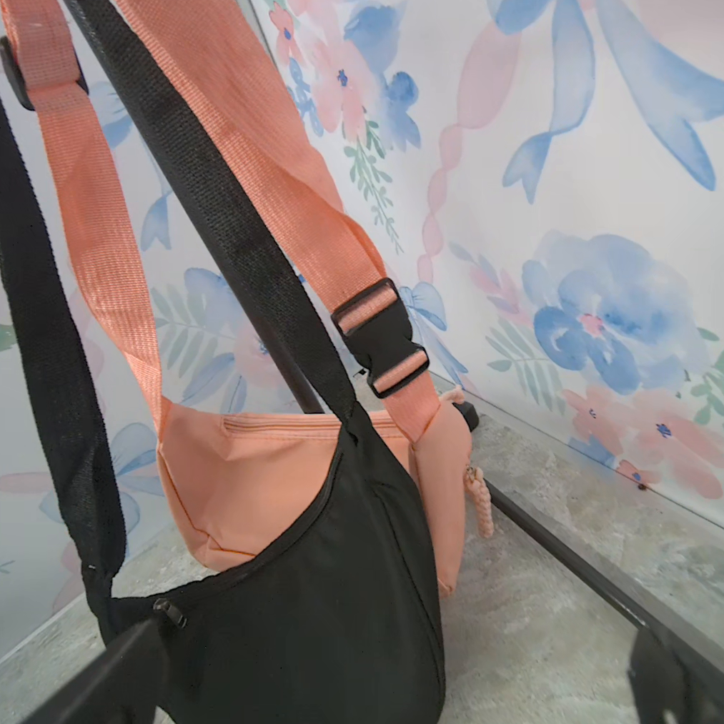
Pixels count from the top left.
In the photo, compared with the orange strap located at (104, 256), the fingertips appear lower.
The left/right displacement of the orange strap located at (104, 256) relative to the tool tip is 0.181m to the left.
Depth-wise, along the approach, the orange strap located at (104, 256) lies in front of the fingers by 0.222m.
